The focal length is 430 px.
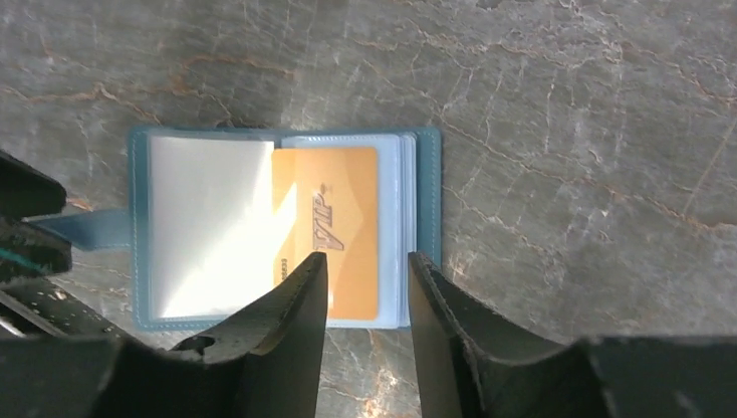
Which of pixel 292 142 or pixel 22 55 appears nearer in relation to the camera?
pixel 292 142

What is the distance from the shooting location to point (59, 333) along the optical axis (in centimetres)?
25.6

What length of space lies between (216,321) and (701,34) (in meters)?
0.284

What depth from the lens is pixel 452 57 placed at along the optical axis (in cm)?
22.4

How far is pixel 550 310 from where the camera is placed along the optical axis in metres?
0.221

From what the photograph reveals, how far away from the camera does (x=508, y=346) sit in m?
0.071

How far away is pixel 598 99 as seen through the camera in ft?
0.711

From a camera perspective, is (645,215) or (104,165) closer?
(645,215)

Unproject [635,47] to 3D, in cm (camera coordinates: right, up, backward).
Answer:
(13.4, 8.1, -21.5)

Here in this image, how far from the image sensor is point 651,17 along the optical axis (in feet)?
0.701

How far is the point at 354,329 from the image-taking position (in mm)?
231

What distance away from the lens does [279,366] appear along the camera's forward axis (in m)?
0.070

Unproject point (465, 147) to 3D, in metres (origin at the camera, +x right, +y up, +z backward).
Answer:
(0.050, 0.032, -0.224)

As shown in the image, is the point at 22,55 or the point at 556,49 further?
the point at 22,55

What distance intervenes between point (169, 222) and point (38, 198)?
0.054 meters

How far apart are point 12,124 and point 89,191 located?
6.2 cm

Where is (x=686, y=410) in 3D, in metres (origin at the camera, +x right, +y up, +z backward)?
(0.023, -0.014, -0.030)

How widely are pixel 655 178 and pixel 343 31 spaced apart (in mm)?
176

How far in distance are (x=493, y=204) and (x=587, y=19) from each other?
104mm

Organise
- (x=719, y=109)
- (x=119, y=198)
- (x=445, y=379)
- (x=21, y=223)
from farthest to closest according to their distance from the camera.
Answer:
(x=119, y=198), (x=719, y=109), (x=21, y=223), (x=445, y=379)

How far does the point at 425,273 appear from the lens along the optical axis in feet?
0.387

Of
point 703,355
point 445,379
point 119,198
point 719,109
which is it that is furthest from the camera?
point 119,198

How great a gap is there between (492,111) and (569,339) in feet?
0.405
